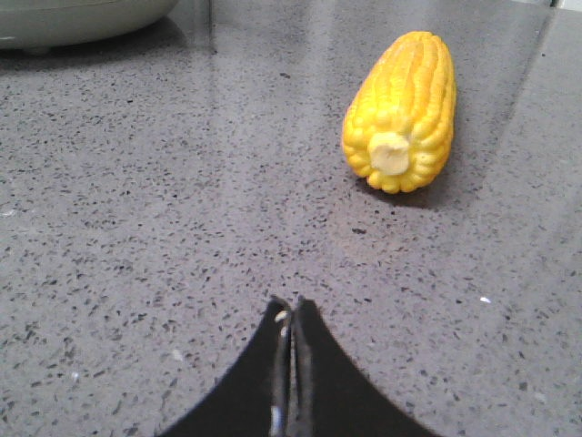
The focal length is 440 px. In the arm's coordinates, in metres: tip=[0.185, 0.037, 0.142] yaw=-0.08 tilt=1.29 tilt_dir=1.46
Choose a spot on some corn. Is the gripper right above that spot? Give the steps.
Corn: at (404, 108)
Going straight down, the gripper lands at: (286, 395)
Offset right in the picture ~ 0.047 m
Offset up in the picture ~ 0.104 m
Picture right, in the arm's axes = (cos(yaw), sin(yaw)) = (cos(-0.08), sin(-0.08)) = (0.997, -0.080)
Picture up, in the arm's axes = (-sin(yaw), cos(yaw)) = (0.080, 0.997)
Move = offset right * picture right + offset up * picture up = 0.047 * (0.997, -0.080) + 0.104 * (0.080, 0.997) = (0.055, 0.100) m
Target = tip + move = (0.185, 0.037) + (0.055, 0.100) = (0.240, 0.137) m
Distance to move = sqrt(0.055**2 + 0.100**2) = 0.114 m
Lined up (within 0.02 m)? 0.114 >= 0.02, so no
